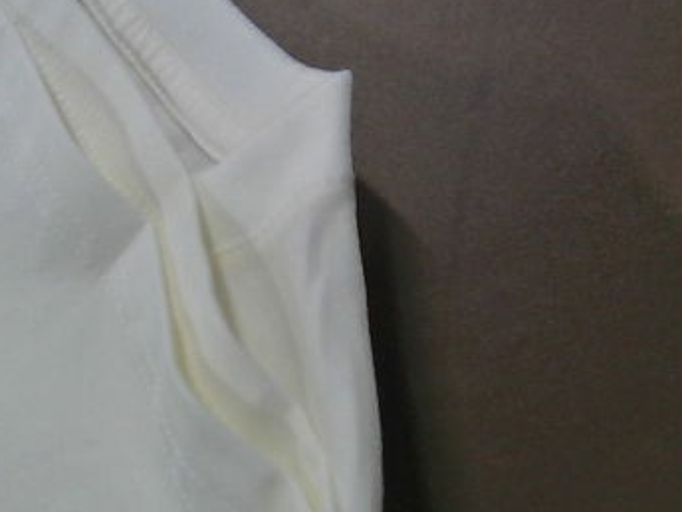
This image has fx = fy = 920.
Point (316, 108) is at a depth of 0.213 m.
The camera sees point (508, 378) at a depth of 0.210 m.
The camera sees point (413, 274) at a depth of 0.215 m.
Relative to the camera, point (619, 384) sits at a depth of 0.207 m.
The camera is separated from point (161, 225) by 0.216 m.
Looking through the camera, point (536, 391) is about 0.209 m away.
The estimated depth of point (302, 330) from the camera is 0.200 m.
